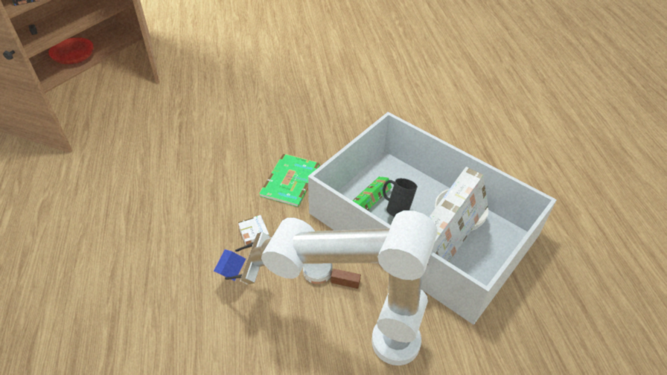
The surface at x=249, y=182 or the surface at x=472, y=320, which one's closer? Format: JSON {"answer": "surface at x=472, y=320"}
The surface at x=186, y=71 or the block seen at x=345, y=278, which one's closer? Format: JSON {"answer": "block seen at x=345, y=278"}
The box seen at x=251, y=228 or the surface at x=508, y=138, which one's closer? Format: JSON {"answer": "box seen at x=251, y=228"}
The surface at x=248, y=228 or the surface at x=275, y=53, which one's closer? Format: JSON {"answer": "surface at x=248, y=228"}
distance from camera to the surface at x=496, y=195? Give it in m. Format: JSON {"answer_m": 1.63}
